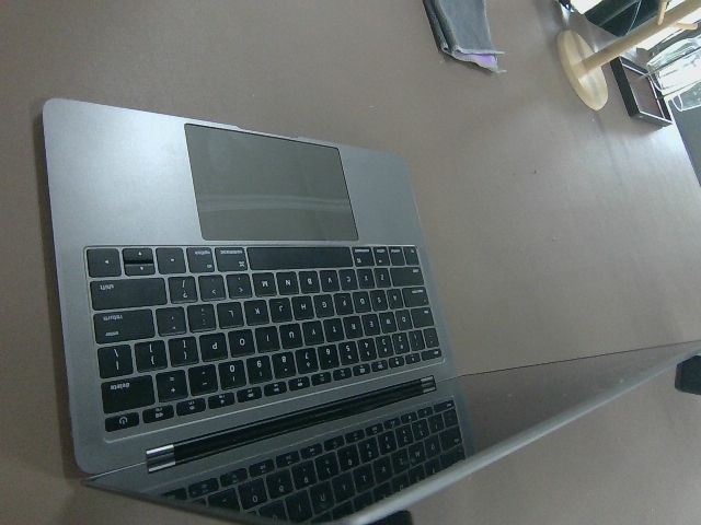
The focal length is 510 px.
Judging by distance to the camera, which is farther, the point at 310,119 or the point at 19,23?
the point at 310,119

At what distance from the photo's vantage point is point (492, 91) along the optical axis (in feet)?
2.192

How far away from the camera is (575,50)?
891 mm

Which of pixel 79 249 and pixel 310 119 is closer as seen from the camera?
pixel 79 249

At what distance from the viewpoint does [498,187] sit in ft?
1.993

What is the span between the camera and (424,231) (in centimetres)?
49.3

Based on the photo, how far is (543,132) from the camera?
733 mm

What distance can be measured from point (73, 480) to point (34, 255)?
0.393 ft

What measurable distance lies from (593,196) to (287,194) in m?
0.576

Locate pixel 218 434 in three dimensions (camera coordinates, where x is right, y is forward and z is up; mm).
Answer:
(-79, 302, -101)

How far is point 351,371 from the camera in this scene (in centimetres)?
37.6

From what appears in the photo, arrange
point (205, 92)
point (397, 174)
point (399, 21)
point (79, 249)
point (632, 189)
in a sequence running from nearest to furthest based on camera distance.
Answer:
point (79, 249), point (205, 92), point (397, 174), point (399, 21), point (632, 189)

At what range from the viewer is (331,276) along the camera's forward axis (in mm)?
390

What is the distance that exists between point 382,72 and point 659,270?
2.098 feet

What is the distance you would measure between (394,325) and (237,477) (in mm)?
175

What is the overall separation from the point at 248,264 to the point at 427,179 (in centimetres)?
24.4

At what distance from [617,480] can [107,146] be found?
0.623 metres

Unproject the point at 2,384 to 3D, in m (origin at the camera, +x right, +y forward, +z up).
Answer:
(-0.171, 0.249, -0.059)

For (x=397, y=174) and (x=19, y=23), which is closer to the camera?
(x=19, y=23)

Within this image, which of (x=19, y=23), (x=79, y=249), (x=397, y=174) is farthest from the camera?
(x=397, y=174)

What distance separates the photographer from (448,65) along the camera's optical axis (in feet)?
2.019

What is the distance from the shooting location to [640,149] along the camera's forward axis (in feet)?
3.266

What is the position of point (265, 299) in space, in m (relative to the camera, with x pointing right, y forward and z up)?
(-0.058, 0.348, -0.023)
